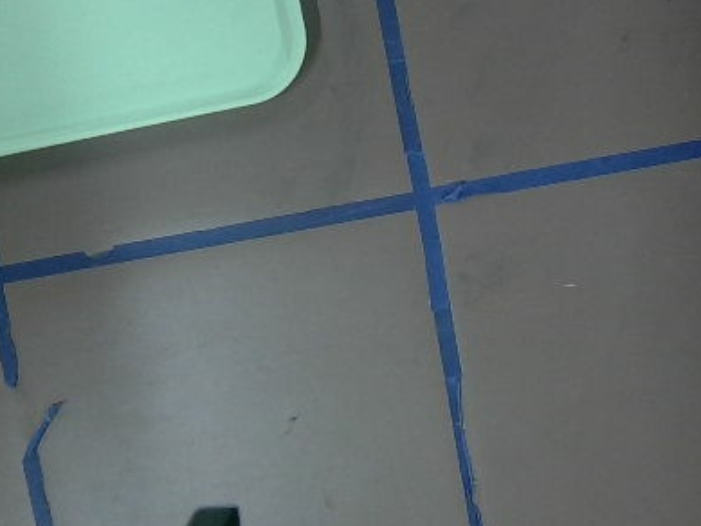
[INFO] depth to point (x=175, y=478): 497 mm
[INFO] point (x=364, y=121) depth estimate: 460 mm
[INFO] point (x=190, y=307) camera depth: 483 mm
